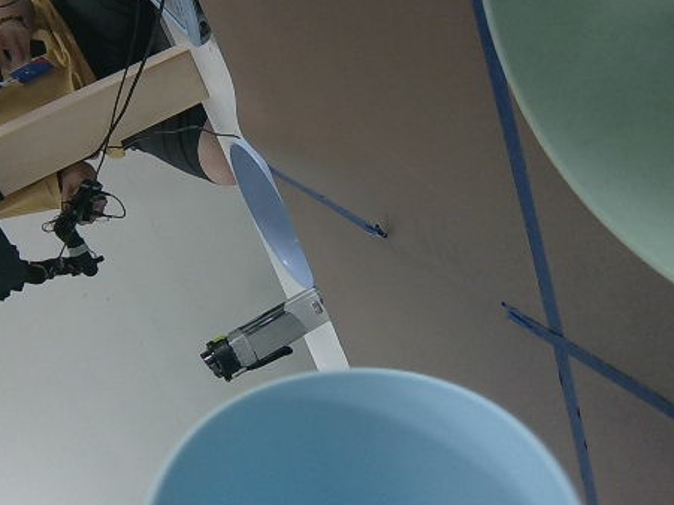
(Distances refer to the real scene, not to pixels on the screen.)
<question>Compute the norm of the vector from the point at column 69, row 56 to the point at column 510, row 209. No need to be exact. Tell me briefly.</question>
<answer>Approximately 137cm.</answer>
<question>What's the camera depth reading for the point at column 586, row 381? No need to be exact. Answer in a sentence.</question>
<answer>The point at column 586, row 381 sits about 35cm away.</answer>
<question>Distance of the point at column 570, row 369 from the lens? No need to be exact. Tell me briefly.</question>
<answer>36cm from the camera.</answer>
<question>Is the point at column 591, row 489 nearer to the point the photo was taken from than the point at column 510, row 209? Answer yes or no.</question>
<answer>No.</answer>
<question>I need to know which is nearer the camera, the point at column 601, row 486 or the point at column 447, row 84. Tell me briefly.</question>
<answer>Looks like the point at column 447, row 84.</answer>
